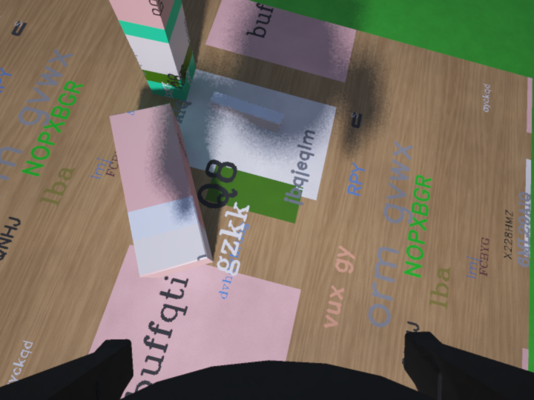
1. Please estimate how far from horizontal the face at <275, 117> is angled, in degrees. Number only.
1
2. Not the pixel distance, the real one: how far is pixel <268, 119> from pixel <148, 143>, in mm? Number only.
88
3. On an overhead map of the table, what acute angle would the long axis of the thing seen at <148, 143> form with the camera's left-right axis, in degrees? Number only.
74
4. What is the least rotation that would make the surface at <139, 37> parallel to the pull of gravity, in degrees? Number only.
0
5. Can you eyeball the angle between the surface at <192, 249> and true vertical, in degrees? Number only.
90
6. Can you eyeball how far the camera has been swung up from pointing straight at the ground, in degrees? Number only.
16
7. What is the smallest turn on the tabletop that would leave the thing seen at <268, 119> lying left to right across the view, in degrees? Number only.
18
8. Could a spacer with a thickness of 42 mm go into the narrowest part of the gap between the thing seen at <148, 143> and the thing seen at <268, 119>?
no
